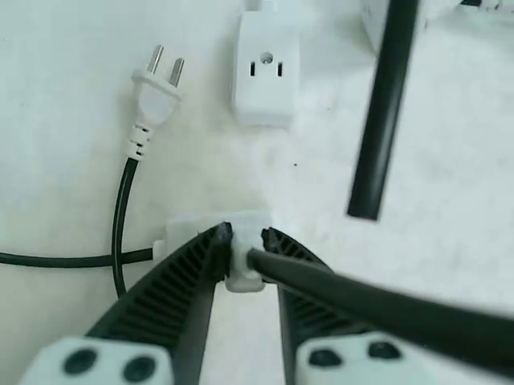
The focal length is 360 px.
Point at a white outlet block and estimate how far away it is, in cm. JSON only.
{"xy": [265, 67], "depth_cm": 16.0}
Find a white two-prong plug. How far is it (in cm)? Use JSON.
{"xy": [157, 87], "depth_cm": 16.5}
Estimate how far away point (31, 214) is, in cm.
17.2
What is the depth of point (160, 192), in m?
0.172
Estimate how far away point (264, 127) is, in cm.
17.6
